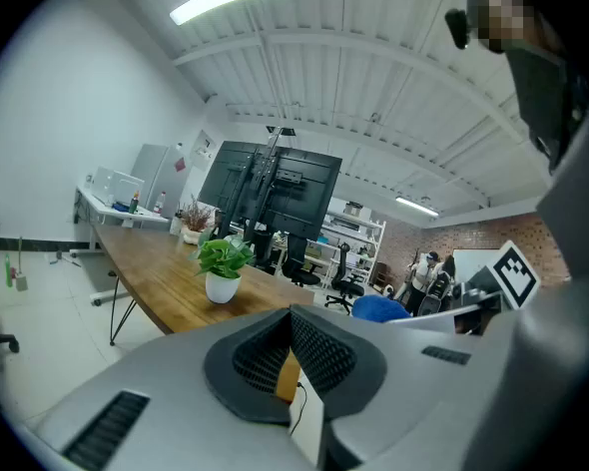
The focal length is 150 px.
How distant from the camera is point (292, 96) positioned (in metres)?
1.733

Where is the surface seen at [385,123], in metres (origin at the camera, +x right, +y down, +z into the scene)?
(1.325, -1.600, 1.687)

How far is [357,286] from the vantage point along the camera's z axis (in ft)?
7.882

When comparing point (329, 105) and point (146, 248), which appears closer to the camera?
point (146, 248)

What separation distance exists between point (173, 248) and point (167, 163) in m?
1.389

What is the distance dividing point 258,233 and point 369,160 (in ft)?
8.534

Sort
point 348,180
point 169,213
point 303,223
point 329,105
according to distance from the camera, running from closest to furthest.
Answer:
point 303,223, point 169,213, point 329,105, point 348,180

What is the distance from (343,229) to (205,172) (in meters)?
3.399

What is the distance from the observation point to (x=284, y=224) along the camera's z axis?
106.8 centimetres

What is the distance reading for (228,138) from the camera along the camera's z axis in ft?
8.100

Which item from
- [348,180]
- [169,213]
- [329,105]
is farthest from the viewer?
[348,180]

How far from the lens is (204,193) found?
1.244 metres

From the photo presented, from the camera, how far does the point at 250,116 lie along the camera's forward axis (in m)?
2.289

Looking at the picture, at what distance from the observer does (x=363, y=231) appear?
393.0 cm

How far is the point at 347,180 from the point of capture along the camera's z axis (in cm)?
371.3

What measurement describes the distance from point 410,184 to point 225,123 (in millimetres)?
4094

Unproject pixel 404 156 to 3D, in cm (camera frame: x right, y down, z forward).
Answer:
(181.8, -129.1, 200.8)

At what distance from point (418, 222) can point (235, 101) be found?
17.713 ft

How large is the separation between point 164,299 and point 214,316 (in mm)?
129

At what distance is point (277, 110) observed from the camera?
2.077 meters

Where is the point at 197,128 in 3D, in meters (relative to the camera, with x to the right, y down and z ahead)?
(-1.494, -1.682, 1.782)

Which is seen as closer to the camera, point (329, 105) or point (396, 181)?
point (329, 105)

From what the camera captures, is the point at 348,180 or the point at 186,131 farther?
the point at 348,180
